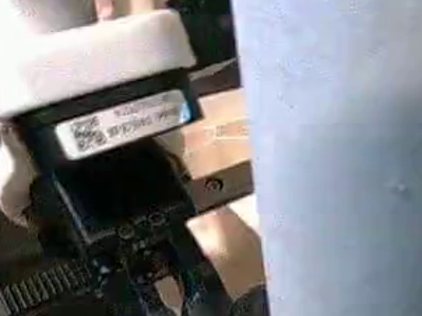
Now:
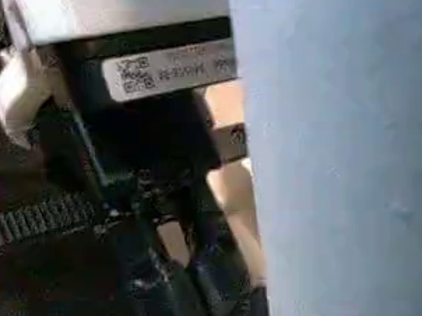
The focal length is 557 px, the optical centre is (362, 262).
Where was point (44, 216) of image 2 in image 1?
[45, 285]
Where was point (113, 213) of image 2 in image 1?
[103, 270]
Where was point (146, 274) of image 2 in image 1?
out of view
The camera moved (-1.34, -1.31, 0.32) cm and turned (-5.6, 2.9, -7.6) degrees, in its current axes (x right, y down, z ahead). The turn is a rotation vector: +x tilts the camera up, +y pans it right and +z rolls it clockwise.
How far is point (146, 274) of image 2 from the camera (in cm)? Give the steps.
Same point in image 1: out of view, so can't triangulate
Depth ~ 18.1 cm
